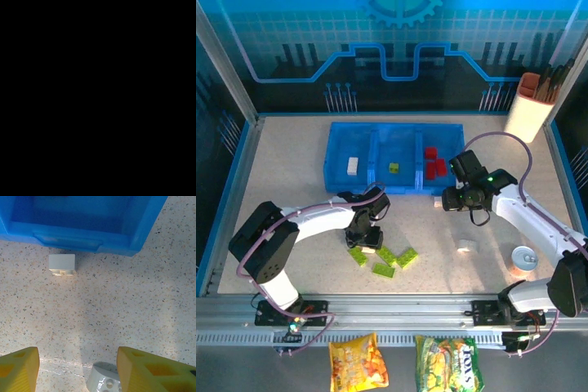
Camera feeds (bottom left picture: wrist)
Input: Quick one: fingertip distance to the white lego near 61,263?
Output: Close to 12.4 cm.
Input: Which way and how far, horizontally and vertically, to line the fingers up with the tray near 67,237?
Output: Correction is 1.0 cm left and 5.3 cm up.
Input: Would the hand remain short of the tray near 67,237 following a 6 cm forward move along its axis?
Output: Yes
